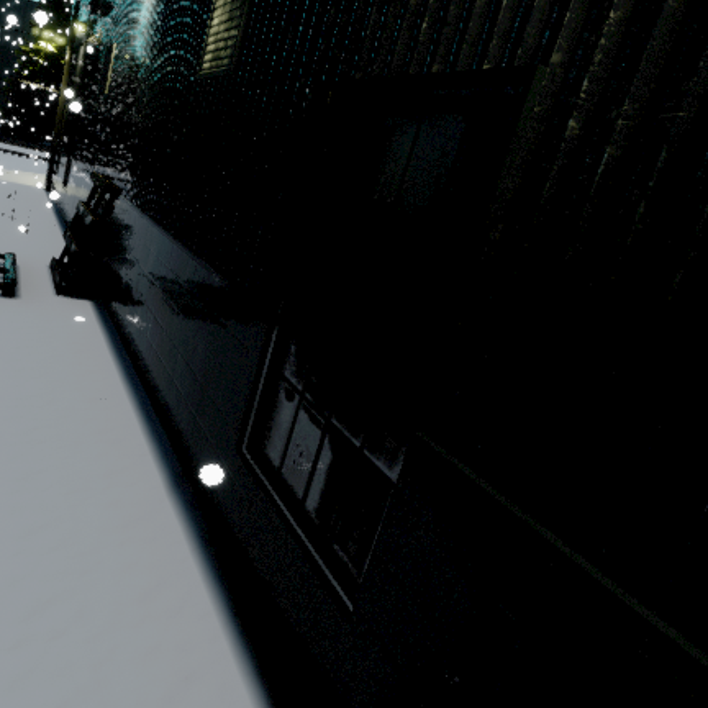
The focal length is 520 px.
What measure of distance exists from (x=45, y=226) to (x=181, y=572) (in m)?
11.9

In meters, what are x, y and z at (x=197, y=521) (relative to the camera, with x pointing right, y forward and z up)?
(-1.20, 4.00, -1.25)

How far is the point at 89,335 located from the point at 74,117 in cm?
1140

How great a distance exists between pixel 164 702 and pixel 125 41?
33.3ft

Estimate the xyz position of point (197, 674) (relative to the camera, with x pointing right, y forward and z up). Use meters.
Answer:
(-0.85, 2.91, -1.70)

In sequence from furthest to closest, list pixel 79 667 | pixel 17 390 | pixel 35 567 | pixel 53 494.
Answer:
pixel 17 390, pixel 53 494, pixel 35 567, pixel 79 667

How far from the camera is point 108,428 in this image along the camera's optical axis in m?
4.76

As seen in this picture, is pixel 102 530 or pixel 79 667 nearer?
pixel 79 667

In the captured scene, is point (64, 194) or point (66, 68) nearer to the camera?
point (64, 194)

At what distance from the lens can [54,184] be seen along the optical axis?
16852mm

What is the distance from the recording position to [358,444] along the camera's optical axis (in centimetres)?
291

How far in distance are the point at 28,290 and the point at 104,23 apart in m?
7.83

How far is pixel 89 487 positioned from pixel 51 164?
1841 cm

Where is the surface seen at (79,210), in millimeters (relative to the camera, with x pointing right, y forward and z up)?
(-4878, 8586, 2560)

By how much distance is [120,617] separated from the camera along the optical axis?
9.99 feet

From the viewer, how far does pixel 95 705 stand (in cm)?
256

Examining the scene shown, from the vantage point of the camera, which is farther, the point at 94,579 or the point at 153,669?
the point at 94,579

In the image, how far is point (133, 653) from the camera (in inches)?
113

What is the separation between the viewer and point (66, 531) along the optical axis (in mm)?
3451

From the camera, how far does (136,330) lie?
6.20m

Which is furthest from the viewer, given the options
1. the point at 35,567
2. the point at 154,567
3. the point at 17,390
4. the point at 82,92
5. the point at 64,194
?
the point at 64,194

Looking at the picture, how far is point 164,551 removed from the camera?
3.62 m

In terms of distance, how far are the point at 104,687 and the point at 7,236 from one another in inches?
416
